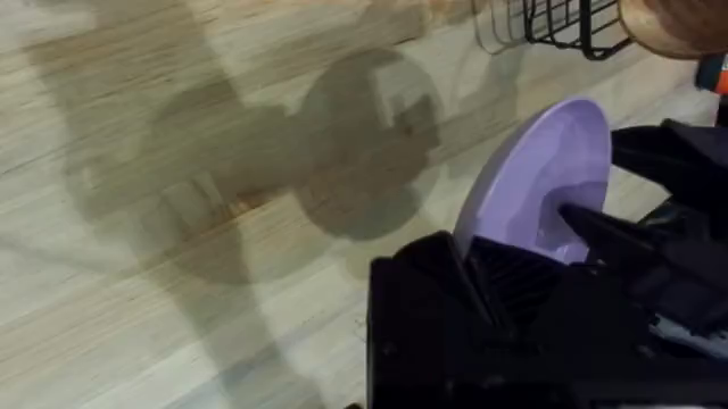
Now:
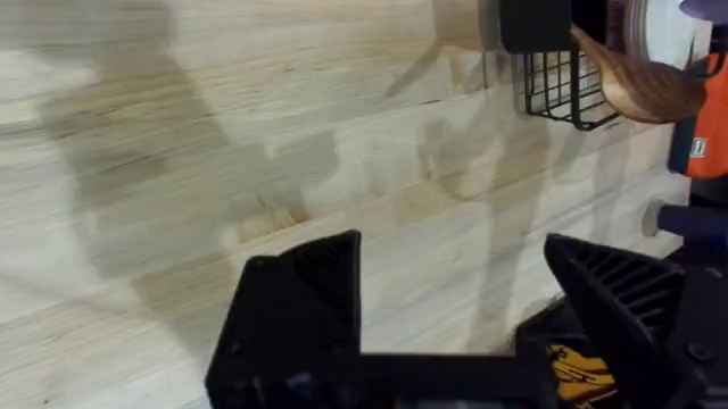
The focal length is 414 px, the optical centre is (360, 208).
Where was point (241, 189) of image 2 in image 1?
[173, 178]
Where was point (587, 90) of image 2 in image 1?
[599, 3]
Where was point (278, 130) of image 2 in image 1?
[208, 100]
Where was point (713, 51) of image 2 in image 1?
out of view
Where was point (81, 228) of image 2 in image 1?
out of view
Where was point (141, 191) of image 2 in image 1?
[41, 199]
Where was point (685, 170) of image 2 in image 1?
[715, 85]
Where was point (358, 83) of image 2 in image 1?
[307, 27]
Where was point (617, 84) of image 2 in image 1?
[641, 5]
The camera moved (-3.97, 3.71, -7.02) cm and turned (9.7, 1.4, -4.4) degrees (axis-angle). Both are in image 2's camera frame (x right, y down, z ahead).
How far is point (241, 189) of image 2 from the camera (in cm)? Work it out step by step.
Same point in image 1: (173, 178)
Lens distortion: small
With the camera's turn undone = (173, 178) rotated by (-9.7, -1.4, 4.4) degrees = (161, 233)
Shift in x = 161 - 241 = -80 px
Pixels from centre = 161 - 360 = -199 px
Depth = (focal length · move right - pixels from centre · move ahead) / shift = (414 · (-3.97) - (-199) · (-7.02)) / (-80) = (-1643.58 - 1396.98) / (-80) = -3040.56 / (-80) = 38.0 cm
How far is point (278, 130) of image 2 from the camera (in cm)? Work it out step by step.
Same point in image 1: (208, 100)
Lens distortion: small
With the camera's turn undone = (208, 100) rotated by (-9.7, -1.4, 4.4) degrees = (207, 160)
Shift in x = 207 - 278 = -71 px
Pixels from centre = 207 - 360 = -153 px
Depth = (focal length · move right - pixels from centre · move ahead) / shift = (414 · (-3.97) - (-153) · (-7.02)) / (-71) = (-1643.58 - 1074.06) / (-71) = -2717.64 / (-71) = 38.3 cm
